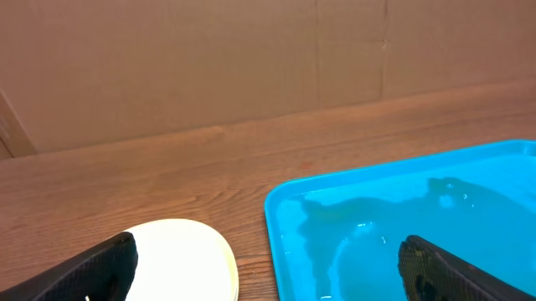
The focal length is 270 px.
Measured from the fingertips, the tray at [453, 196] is 0.32 m away.
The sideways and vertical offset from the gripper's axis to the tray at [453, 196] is 0.22 m to the right and 0.12 m down.
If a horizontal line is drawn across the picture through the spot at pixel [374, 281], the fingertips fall above it.
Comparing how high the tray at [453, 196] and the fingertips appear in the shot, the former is higher.
